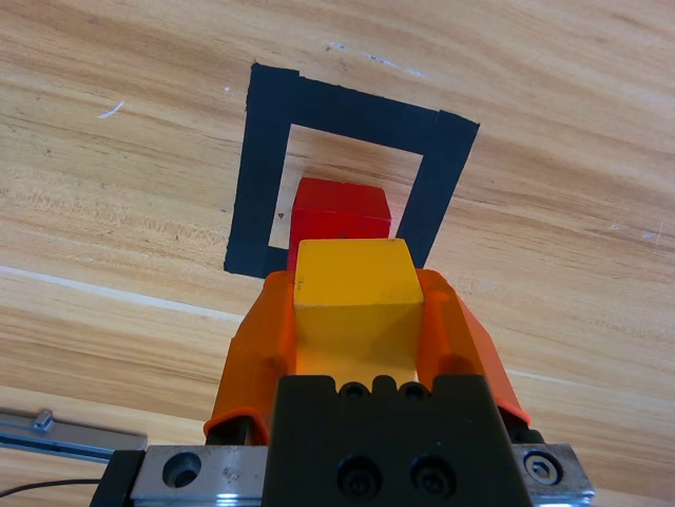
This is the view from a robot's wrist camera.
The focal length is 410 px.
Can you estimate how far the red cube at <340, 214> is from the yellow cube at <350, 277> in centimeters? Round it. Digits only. 4
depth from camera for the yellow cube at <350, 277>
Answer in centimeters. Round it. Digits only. 13
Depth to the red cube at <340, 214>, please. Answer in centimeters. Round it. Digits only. 16
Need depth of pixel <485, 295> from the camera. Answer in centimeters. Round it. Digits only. 23
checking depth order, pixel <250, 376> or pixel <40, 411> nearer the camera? pixel <250, 376>
